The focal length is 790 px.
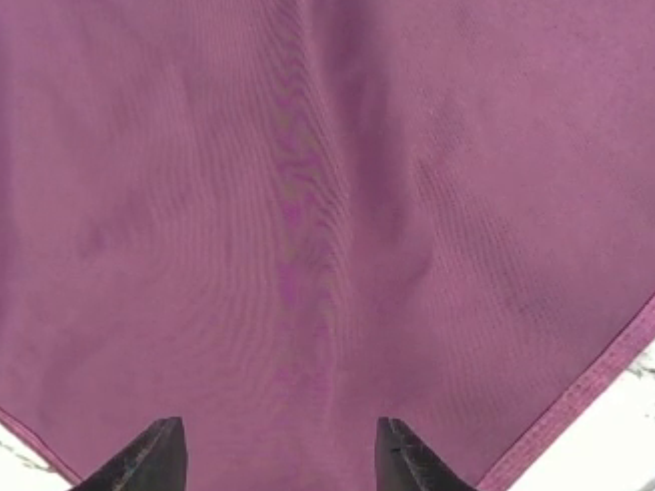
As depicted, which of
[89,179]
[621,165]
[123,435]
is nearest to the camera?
[621,165]

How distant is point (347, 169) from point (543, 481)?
0.11m

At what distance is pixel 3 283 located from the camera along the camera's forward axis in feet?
0.93

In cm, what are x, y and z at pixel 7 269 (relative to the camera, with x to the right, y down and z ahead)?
(-11.6, 0.9, 28.2)

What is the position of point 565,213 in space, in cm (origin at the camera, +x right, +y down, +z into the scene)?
(6.3, -0.8, 21.2)

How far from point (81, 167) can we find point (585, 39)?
0.16 metres

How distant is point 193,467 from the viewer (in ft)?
0.90

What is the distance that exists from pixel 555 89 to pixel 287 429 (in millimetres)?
134

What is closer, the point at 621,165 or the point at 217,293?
the point at 621,165

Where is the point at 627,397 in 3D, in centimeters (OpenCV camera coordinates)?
(8.4, 4.3, 21.7)

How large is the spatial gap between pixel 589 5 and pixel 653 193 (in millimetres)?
49

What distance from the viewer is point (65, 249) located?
0.890ft

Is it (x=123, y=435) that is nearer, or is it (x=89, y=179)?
(x=89, y=179)

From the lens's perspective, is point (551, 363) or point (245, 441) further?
point (245, 441)

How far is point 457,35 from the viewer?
0.21 meters

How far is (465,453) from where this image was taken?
0.780ft

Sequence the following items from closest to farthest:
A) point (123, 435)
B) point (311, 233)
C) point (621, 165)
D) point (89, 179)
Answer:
point (621, 165)
point (311, 233)
point (89, 179)
point (123, 435)

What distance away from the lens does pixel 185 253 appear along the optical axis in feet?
0.84

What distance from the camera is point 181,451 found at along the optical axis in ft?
0.46

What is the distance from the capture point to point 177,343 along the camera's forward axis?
264 millimetres

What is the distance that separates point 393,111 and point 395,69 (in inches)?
0.43

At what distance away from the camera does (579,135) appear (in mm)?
207

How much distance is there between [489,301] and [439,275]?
0.63 inches
